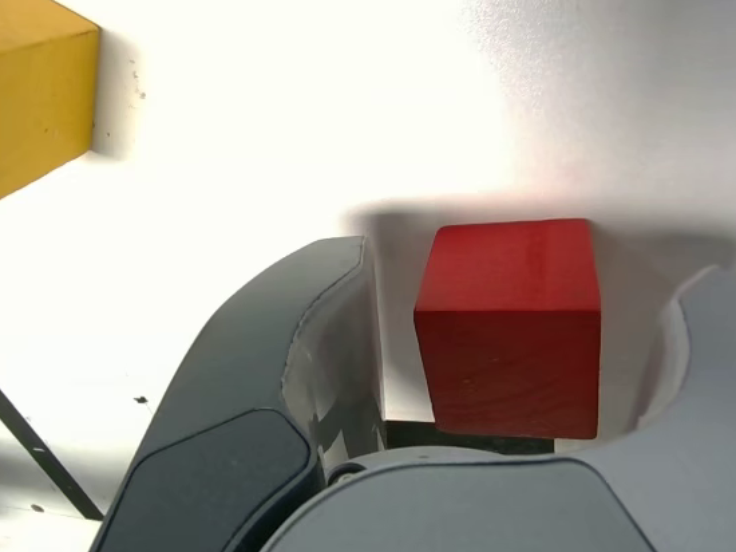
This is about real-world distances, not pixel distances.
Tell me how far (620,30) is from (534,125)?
2.6cm

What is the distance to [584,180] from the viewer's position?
0.132m

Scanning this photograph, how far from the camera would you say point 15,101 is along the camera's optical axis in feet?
0.418

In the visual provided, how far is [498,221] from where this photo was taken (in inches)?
5.68

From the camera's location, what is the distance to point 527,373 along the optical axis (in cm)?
11.9

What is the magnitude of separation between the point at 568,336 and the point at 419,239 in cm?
5.6

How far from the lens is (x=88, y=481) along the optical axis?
0.978 feet

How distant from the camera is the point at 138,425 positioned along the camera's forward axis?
25.0cm

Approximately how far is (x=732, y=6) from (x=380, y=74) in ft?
0.244

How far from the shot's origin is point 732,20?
0.107 m

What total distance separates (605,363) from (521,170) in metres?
0.069

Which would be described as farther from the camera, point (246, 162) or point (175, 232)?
point (175, 232)

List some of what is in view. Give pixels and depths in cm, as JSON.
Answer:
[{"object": "red cube", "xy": [515, 327], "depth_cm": 11.4}]

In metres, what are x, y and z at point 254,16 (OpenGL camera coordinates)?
(-0.028, 0.064, -0.131)

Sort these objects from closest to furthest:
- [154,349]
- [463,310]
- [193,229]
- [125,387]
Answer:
[463,310]
[193,229]
[154,349]
[125,387]

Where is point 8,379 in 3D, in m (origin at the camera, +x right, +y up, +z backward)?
(-0.180, -0.052, -0.258)

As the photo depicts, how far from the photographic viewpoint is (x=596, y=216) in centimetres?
13.6

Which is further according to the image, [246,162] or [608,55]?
[246,162]
